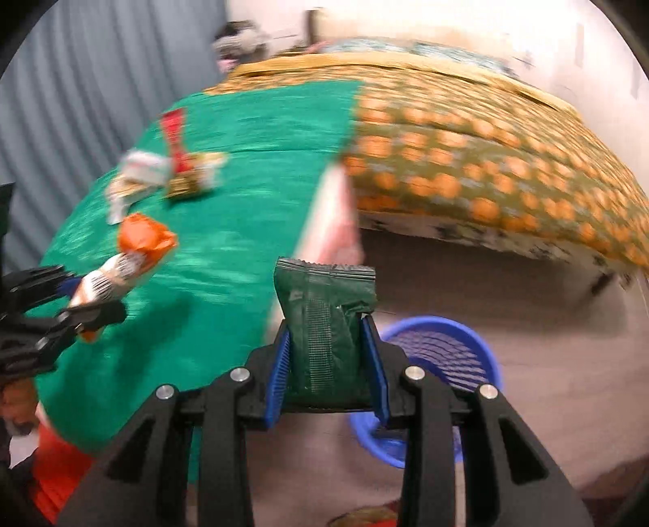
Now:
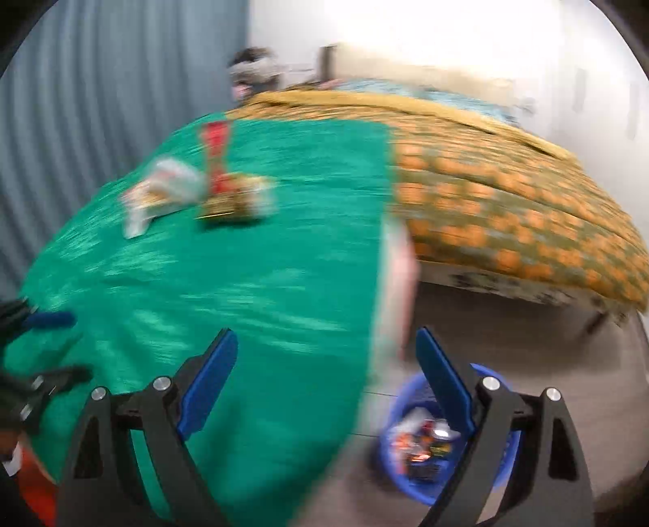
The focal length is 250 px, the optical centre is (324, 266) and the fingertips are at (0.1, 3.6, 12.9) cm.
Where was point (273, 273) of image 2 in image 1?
[212, 237]
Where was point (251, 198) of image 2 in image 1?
[203, 173]
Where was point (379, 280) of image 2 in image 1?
[303, 235]
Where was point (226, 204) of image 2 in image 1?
[183, 183]
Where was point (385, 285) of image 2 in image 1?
[309, 240]
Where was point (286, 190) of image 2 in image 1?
[244, 160]
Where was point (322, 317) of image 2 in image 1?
[242, 271]
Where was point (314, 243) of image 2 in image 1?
[253, 206]
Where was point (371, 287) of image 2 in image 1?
[292, 242]
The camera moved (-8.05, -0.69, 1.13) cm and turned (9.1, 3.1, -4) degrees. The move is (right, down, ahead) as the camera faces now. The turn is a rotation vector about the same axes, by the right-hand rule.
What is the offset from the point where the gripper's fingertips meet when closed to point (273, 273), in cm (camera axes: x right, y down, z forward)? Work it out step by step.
In image 1: (212, 237)
Lens distortion: too large to triangulate
Depth ~ 22.3 cm
Right of the camera = (x - centre x) * depth / focal length = (273 - 324) * 22.3 / 250 = -4.5 cm
Down from the camera = (y - centre y) * depth / focal length = (273 - 266) * 22.3 / 250 = 0.6 cm
From the fingertips = (right, down, depth) - fingertips = (-4.5, 0.6, 22.3) - (0.1, 3.6, 12.9) = (-4.6, -3.0, 9.4) cm
If I closed now, would that point be between the fingertips? no
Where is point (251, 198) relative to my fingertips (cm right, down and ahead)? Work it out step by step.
In image 1: (203, 173)
Lens distortion: too large to triangulate
Depth ~ 27.4 cm
Right of the camera ~ -8.4 cm
Down from the camera ~ -8.0 cm
From the fingertips = (right, down, depth) - fingertips = (-8.4, -8.0, 27.4) - (0.1, 3.6, 12.9) = (-8.5, -11.6, 14.5) cm
If I closed now, would that point be between the fingertips? no
